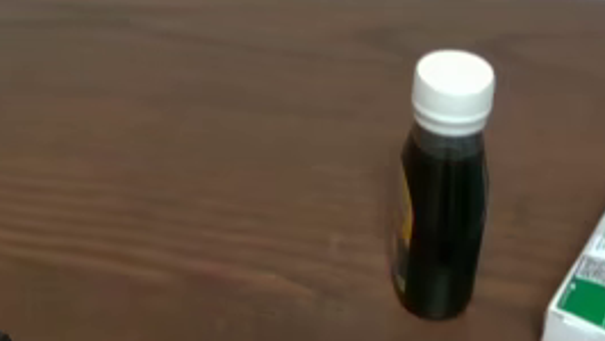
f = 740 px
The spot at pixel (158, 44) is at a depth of 20.4 in.
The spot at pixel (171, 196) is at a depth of 15.2 in.
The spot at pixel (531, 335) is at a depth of 12.3 in.
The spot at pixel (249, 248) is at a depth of 14.0 in.
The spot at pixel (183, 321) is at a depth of 12.7 in.
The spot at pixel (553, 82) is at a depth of 18.7 in.
